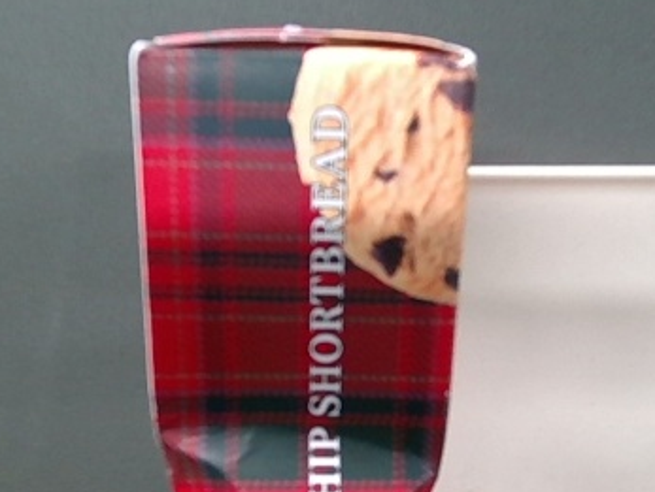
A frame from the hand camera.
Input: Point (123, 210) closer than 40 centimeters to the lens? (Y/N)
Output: Y
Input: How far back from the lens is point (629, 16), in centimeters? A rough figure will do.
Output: About 24 centimeters from the camera.
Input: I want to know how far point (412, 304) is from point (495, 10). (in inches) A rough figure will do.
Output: I get 7 inches.
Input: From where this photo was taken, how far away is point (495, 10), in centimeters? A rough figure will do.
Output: 24 centimeters from the camera.
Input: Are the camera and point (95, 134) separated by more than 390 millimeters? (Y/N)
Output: N
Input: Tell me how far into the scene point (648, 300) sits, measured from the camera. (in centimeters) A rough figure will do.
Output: Somewhere near 25 centimeters.
